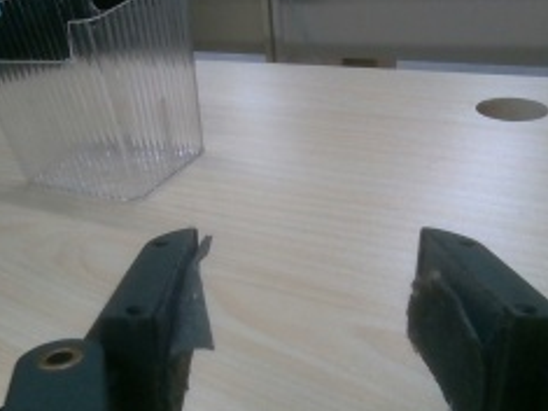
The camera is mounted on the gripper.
Using depth, how far is the spot at (x=294, y=183) from the spot at (x=448, y=349) (millimeters)? No need to be exact. Tell me briefly. They're about 229 mm apart.
is the spot at (x=294, y=183) closer than 160 mm to the camera No.
Does the spot at (x=362, y=120) appear deeper in the image than the spot at (x=479, y=276)? Yes.
